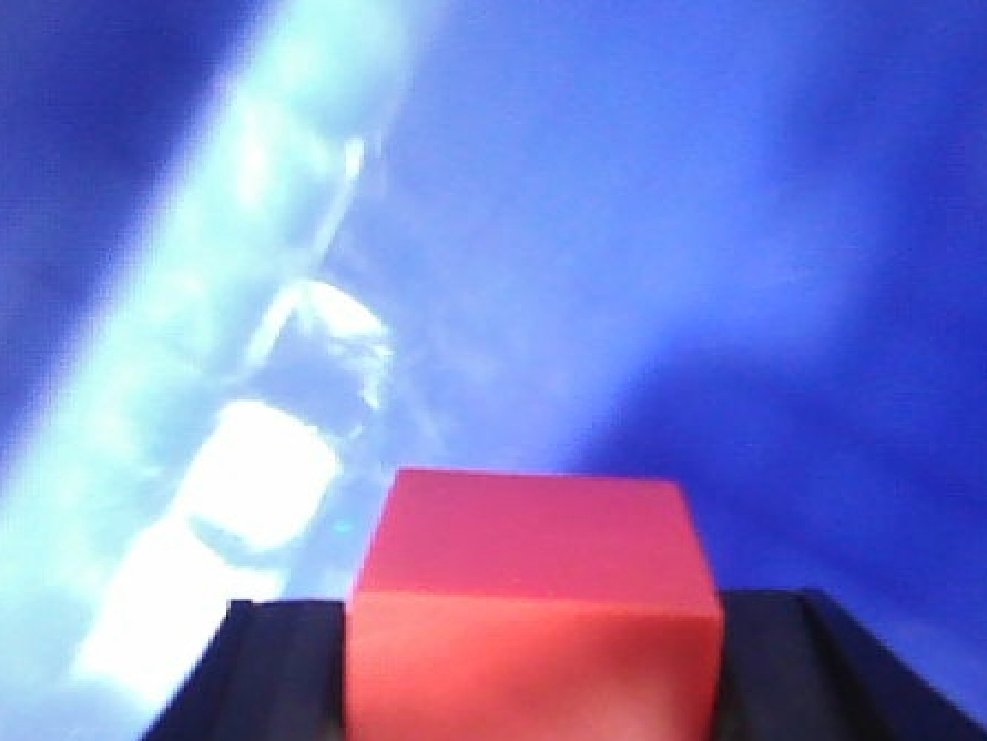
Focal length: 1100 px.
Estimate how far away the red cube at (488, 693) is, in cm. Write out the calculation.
Actual size ≈ 3.4 cm
Edges: (346, 687), (711, 704)
Size in pixels = √((711 - 346)² + (704 - 687)²) = 365 px
Depth = focal length · actual size / size in pixels = 1100 · 3.4 / 365 = 10.2 cm
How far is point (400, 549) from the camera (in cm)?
11.0
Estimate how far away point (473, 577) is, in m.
0.103
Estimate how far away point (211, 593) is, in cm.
27.0
